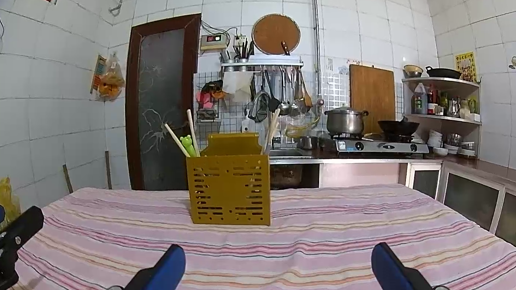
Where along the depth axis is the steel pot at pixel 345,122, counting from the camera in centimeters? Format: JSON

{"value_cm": 133}

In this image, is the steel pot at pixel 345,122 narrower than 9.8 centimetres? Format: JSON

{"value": false}

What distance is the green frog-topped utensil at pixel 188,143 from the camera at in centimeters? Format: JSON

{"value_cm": 39}

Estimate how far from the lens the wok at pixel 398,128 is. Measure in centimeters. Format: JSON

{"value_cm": 136}

